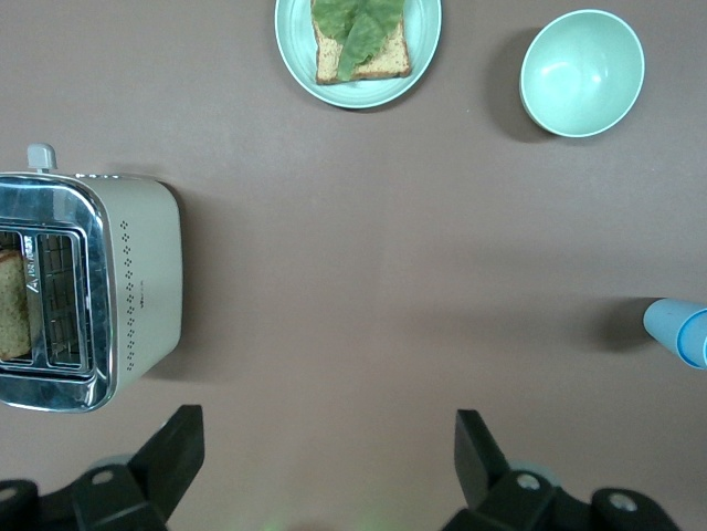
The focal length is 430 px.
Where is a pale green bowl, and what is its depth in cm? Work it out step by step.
Position in the image: (582, 69)
Opposite edges: (520, 73), (643, 73)
Size in the image = 643 - 520 = 123 px
Physical size: about 13.2 cm
Distance = focal length * physical size / size in the image = 430 * 13.2 / 123 = 46.1 cm
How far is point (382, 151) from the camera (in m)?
0.56
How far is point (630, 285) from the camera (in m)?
0.57
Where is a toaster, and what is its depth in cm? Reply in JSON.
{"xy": [96, 238], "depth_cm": 42.1}
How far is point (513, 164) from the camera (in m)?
0.55
